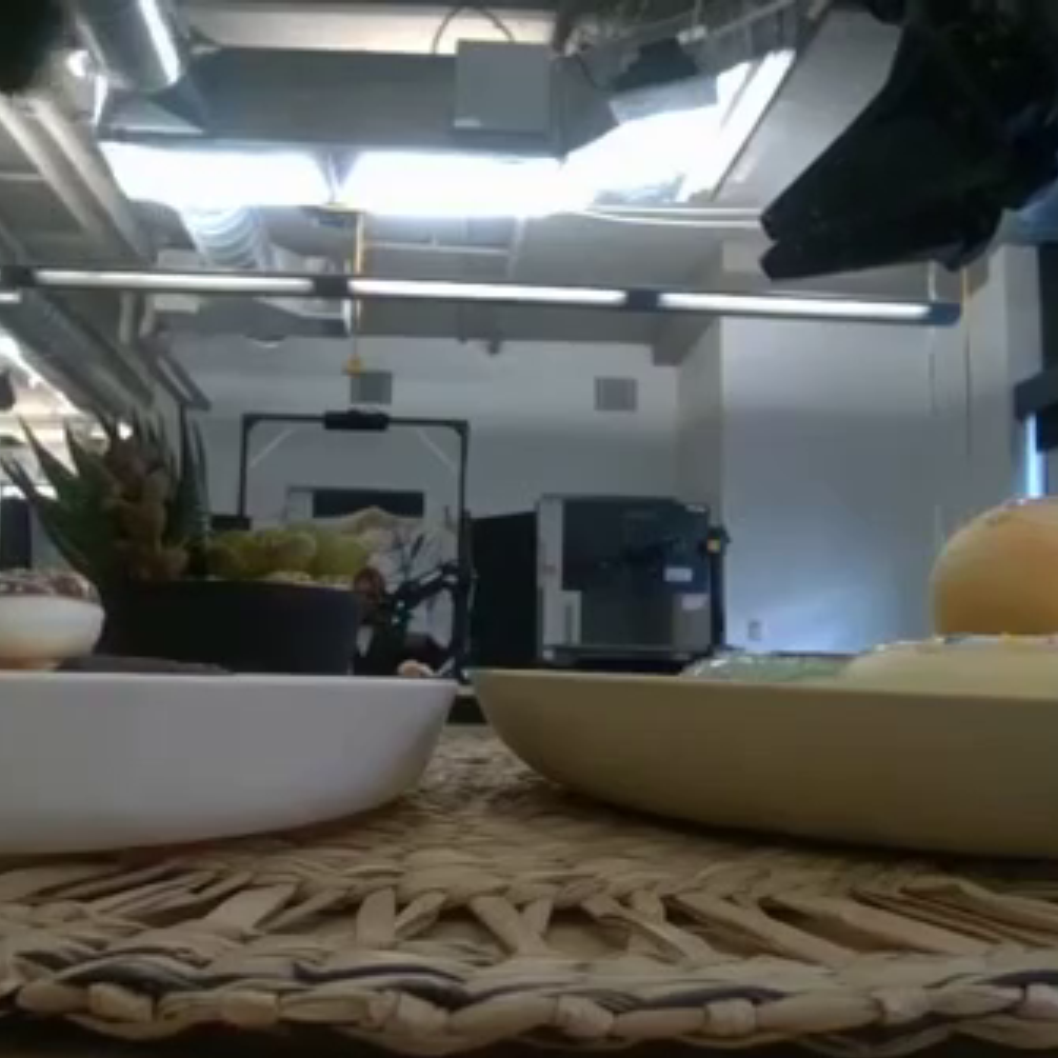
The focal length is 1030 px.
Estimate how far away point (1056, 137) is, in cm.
35.1
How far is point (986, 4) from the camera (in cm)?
35.0
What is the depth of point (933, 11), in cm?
38.6
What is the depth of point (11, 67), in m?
0.308
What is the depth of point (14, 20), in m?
0.290
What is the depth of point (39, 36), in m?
0.297
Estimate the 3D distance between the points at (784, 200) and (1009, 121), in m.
0.071
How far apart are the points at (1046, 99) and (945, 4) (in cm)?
10.6
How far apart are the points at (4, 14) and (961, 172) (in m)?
0.297
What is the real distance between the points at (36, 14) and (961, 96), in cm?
28.1
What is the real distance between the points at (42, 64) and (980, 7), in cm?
30.8
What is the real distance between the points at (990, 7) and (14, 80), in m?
0.320
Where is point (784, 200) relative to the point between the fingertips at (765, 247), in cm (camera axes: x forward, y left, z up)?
-2.8, 0.2, 0.8
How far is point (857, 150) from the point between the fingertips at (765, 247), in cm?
5.0
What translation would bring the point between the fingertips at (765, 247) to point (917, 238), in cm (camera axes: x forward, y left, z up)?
0.9, -6.2, 0.7
